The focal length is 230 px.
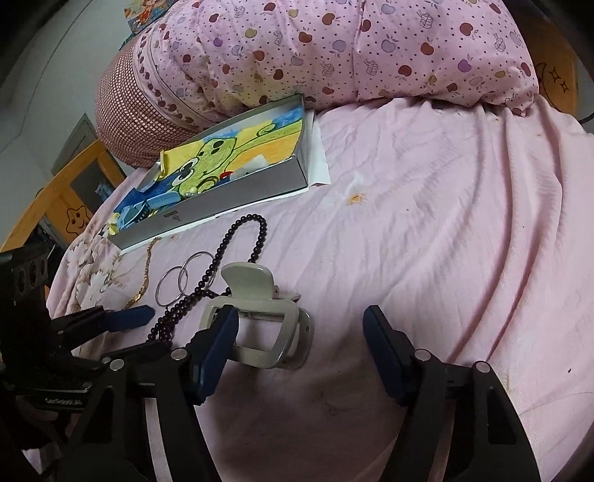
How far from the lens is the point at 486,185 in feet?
0.402

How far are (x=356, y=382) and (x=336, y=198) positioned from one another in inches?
5.58

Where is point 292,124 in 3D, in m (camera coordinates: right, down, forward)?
(-0.011, -0.202, 0.329)

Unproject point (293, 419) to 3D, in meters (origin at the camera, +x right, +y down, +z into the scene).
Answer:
(-0.003, 0.085, 0.091)

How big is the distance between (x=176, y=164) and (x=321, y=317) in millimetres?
458

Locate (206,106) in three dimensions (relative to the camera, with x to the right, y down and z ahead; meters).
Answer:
(-0.191, -0.296, 0.373)

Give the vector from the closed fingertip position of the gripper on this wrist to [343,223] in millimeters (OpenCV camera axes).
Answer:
(31, -56, 35)

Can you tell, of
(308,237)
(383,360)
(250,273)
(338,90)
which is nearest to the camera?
(383,360)

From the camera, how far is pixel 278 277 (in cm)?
15.5

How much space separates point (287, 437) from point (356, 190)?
0.597ft

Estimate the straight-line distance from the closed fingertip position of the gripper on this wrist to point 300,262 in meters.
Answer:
0.039

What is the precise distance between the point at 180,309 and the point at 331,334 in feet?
0.414

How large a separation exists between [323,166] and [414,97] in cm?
20.3

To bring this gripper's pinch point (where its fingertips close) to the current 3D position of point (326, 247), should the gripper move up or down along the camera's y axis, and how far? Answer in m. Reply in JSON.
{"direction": "up", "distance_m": 0.038}

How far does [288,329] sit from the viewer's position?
0.326ft

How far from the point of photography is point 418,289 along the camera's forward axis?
0.361 ft

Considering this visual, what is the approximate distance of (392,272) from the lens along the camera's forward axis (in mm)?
123

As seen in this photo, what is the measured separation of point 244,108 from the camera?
384mm

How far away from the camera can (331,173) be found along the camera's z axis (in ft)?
0.718

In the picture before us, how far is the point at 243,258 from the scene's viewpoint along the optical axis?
18.1cm

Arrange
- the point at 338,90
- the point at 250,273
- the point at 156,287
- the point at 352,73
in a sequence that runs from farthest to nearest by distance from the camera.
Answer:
1. the point at 338,90
2. the point at 352,73
3. the point at 156,287
4. the point at 250,273

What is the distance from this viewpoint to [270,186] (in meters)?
0.215

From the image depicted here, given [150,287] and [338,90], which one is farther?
[338,90]

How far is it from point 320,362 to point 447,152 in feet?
0.692

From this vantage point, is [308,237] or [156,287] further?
[156,287]

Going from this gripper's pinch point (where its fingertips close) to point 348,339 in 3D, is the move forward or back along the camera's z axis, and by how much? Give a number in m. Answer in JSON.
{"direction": "back", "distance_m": 0.019}

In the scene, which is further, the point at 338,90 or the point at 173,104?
the point at 173,104
